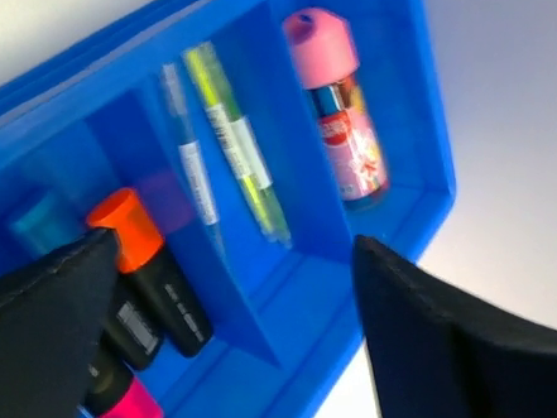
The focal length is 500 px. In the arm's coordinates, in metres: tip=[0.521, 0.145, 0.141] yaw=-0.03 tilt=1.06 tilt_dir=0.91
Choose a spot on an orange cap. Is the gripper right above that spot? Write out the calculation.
Orange cap: at (120, 214)
Going straight down, the gripper lands at: (66, 207)
Offset right in the image ≈ 0.022 m
Offset up in the image ≈ -0.004 m
Image right, in the arm's axes = (cos(yaw), sin(yaw)) = (cos(-0.03), sin(-0.03)) = (1.000, -0.030)
Image up, in the arm's axes = (-sin(yaw), cos(yaw)) = (0.030, 1.000)
Move = offset right · image right + offset up · image up = 0.022 · (1.000, -0.030) + (-0.004) · (0.030, 1.000) = (0.022, -0.005) m
Target = tip + move = (0.521, 0.145) + (0.022, -0.005) = (0.543, 0.140) m
Distance to move = √(0.022² + (-0.005)²) = 0.023 m
Lined up (within 0.02 m)? 0.023 ≥ 0.02, so no
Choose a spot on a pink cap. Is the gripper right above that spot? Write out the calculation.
Pink cap: at (320, 38)
Going straight down, the gripper lands at: (66, 207)
Offset right in the image ≈ 0.133 m
Offset up in the image ≈ 0.089 m
Image right, in the arm's axes = (cos(yaw), sin(yaw)) = (cos(-0.03), sin(-0.03)) = (1.000, -0.030)
Image up, in the arm's axes = (-sin(yaw), cos(yaw)) = (0.030, 1.000)
Move = offset right · image right + offset up · image up = 0.133 · (1.000, -0.030) + 0.089 · (0.030, 1.000) = (0.136, 0.085) m
Target = tip + move = (0.521, 0.145) + (0.136, 0.085) = (0.657, 0.230) m
Distance to move = √(0.136² + 0.085²) = 0.160 m
Lined up (within 0.02 m)? 0.160 ≥ 0.02, so no
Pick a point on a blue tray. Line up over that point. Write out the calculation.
Blue tray: at (3, 139)
Going straight down, the gripper lands at: (66, 207)
Offset right in the image ≈ -0.053 m
Offset up in the image ≈ 0.030 m
Image right, in the arm's axes = (cos(yaw), sin(yaw)) = (cos(-0.03), sin(-0.03)) = (1.000, -0.030)
Image up, in the arm's axes = (-sin(yaw), cos(yaw)) = (0.030, 1.000)
Move = offset right · image right + offset up · image up = -0.053 · (1.000, -0.030) + 0.030 · (0.030, 1.000) = (-0.052, 0.032) m
Target = tip + move = (0.521, 0.145) + (-0.052, 0.032) = (0.469, 0.177) m
Distance to move = √((-0.052)² + 0.032²) = 0.061 m
Lined up to begin with (within 0.02 m)? 0.061 ≥ 0.02, so no
